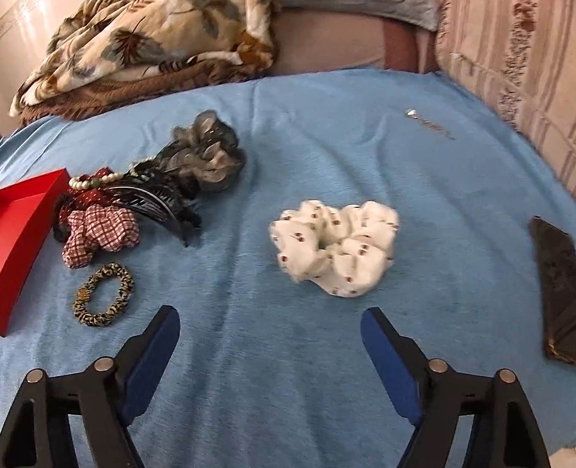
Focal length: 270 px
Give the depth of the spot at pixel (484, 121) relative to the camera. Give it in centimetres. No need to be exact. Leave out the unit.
34
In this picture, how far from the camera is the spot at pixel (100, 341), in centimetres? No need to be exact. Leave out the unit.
15
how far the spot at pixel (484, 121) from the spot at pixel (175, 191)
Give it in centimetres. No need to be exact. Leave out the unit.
49
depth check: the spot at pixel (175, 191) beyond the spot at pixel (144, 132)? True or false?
False.
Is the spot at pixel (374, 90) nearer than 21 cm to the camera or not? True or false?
False.
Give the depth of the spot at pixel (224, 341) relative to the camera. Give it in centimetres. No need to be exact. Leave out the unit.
16
